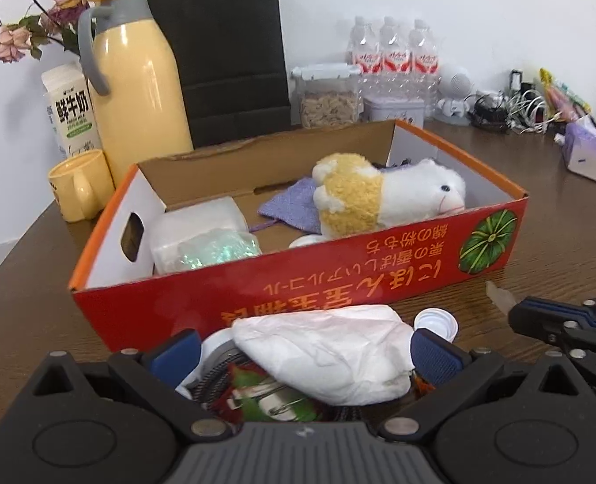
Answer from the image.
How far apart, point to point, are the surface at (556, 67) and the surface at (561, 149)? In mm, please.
341 mm
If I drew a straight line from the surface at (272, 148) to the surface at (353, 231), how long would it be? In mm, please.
184 mm
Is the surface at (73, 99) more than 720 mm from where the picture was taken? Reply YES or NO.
NO
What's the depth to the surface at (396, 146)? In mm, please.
393 mm
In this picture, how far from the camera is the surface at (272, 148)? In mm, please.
373 mm
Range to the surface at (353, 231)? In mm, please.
237 mm
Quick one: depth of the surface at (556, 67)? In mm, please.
594 mm
